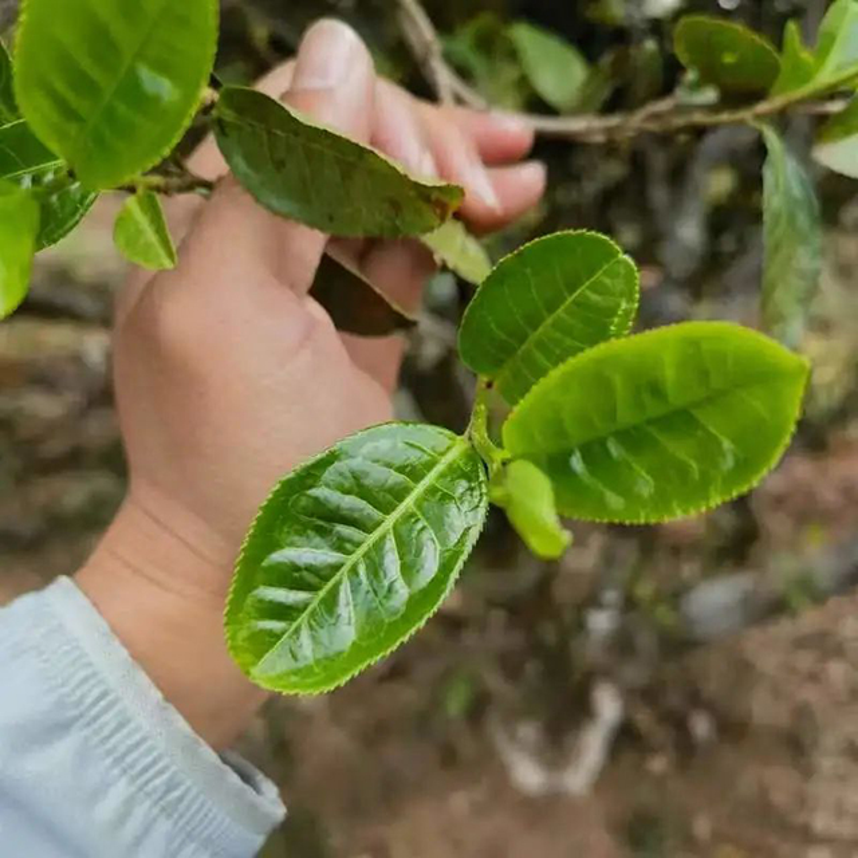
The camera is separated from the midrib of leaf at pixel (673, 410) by 391 millimetres.
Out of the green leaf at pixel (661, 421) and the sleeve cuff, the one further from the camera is the sleeve cuff.
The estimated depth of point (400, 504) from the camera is 410 millimetres.
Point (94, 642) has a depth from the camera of 546 millimetres.
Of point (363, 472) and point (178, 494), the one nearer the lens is point (363, 472).
